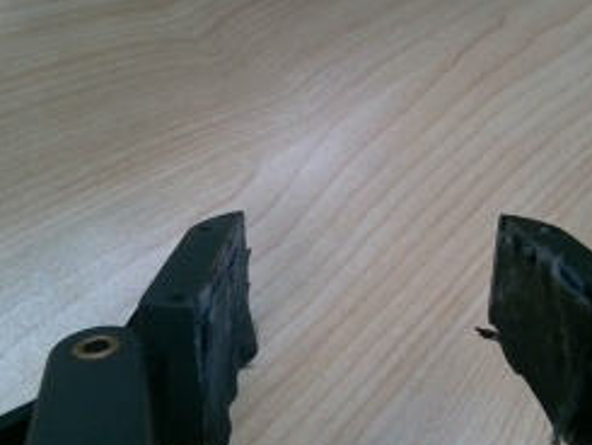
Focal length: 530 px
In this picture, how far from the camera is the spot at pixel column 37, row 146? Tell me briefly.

Close to 14.1 centimetres.

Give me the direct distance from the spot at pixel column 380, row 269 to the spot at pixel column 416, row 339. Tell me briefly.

Around 2.4 centimetres, point to point.

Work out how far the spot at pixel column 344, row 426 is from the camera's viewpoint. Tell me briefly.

Its depth is about 13.6 centimetres.

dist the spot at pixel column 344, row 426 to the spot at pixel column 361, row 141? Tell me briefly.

About 9.3 centimetres apart.

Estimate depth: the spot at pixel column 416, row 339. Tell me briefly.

Estimated at 15.5 centimetres.

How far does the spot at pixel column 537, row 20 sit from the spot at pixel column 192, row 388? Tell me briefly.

Just about 25.2 centimetres.

